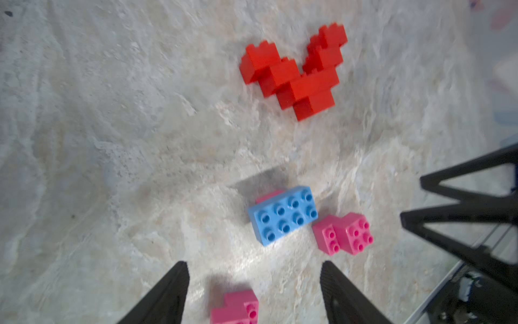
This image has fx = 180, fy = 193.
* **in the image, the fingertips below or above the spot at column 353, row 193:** below
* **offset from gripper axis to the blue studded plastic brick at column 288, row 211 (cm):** right 3.2 / down 2.6
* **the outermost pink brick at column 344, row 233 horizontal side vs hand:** right
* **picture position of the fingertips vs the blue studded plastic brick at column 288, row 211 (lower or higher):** lower
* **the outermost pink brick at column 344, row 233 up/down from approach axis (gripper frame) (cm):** down 6.5
